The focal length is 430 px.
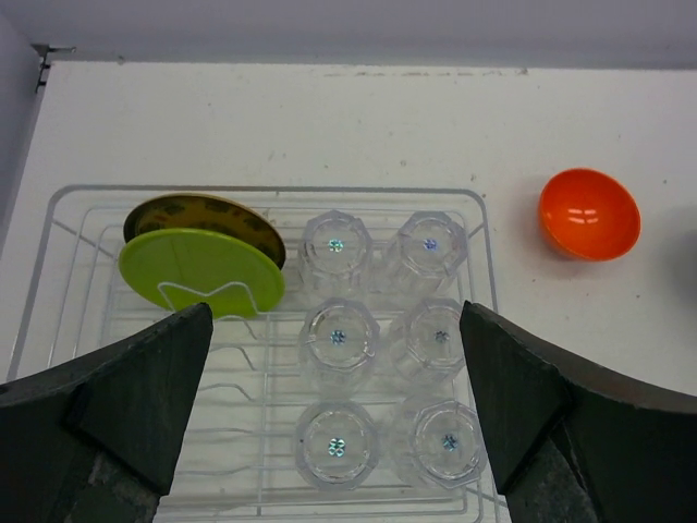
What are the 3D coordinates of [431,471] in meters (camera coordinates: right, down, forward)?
(0.058, 0.157, 0.321)

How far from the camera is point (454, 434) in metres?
0.331

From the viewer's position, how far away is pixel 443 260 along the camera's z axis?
1.258 ft

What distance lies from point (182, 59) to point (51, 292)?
1.154 feet

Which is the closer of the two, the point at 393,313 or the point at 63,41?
the point at 393,313

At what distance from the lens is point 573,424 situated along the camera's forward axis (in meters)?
0.078

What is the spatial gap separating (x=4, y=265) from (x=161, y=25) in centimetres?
35.6

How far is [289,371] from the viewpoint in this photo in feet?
1.467

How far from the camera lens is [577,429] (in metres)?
0.077

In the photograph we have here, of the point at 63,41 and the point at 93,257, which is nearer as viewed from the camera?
the point at 93,257

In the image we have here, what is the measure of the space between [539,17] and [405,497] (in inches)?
23.89

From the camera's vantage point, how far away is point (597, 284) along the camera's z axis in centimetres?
49.7

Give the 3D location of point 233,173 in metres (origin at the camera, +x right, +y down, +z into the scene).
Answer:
(-0.151, -0.112, 0.524)

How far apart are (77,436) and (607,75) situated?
0.739 m

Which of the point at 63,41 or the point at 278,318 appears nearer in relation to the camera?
the point at 278,318

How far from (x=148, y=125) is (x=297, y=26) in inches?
9.32

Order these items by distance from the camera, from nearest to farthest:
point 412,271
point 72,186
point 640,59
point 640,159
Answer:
point 412,271, point 72,186, point 640,159, point 640,59

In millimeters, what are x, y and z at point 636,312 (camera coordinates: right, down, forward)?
(327, 55, 488)

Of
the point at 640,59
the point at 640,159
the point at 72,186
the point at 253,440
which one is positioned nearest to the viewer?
the point at 253,440

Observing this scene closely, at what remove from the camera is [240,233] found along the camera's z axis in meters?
0.388

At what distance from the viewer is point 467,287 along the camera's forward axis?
488 mm

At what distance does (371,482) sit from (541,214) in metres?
0.334

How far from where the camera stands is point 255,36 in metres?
0.576
